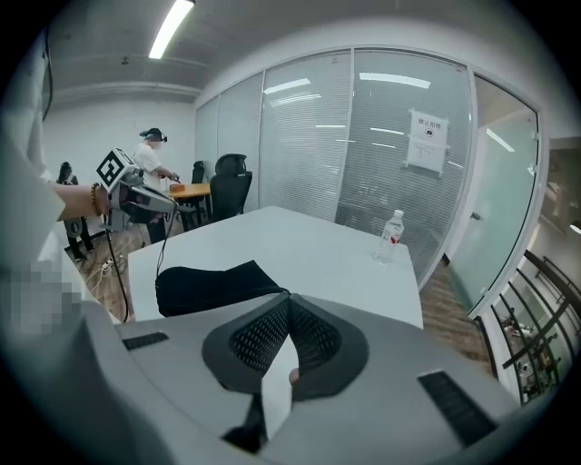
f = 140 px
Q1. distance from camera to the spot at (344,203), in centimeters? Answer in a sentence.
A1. Along the camera's viewing axis, the spot at (344,203) is 128.8 centimeters out.

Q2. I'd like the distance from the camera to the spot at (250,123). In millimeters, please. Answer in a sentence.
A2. The spot at (250,123) appears at a camera distance of 1566 millimeters.

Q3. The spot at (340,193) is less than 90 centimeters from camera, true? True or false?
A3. False.

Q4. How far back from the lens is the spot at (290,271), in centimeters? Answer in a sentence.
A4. The spot at (290,271) has a depth from the camera of 44.5 centimeters.

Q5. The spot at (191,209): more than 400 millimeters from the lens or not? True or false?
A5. True.

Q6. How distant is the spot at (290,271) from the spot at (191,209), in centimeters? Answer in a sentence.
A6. The straight-line distance between the spot at (191,209) and the spot at (290,271) is 105.3 centimeters.

